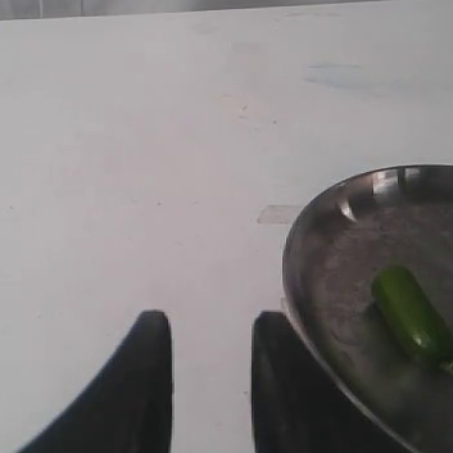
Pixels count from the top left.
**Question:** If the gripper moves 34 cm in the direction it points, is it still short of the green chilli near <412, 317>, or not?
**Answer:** No

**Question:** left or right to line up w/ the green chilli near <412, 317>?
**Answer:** Right

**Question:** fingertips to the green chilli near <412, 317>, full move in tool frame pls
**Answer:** Right 10.1 cm / down 9.9 cm / forward 17.2 cm

